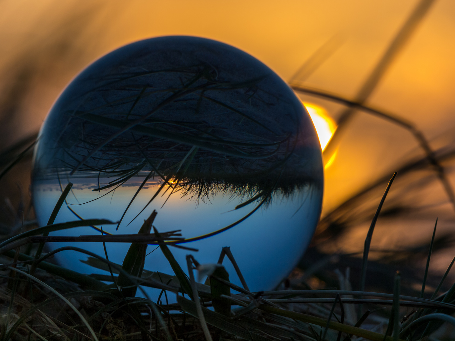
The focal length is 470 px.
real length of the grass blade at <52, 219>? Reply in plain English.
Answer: It's 2.5 cm long.
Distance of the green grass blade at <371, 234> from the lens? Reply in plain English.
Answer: It's roughly 12.8 cm from the lens.
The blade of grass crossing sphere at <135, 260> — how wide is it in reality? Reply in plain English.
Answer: It measures about 0.5 cm.
